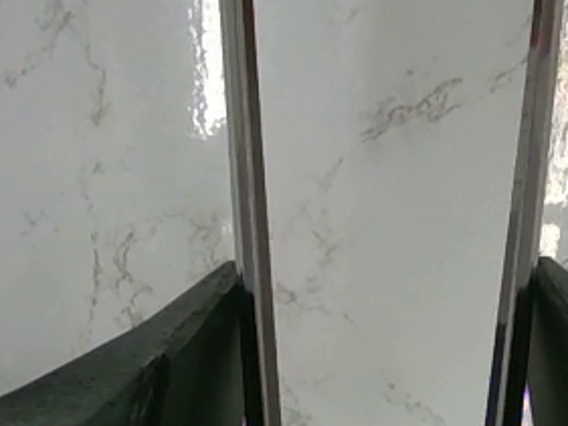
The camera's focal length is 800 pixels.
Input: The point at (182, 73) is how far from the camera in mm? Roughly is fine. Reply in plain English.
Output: Approximately 282mm.
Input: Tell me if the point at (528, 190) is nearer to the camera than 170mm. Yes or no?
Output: no
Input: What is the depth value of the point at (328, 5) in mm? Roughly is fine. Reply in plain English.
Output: It's 266mm away.
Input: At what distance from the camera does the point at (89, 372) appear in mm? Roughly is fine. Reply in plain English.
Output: Estimated at 98mm.
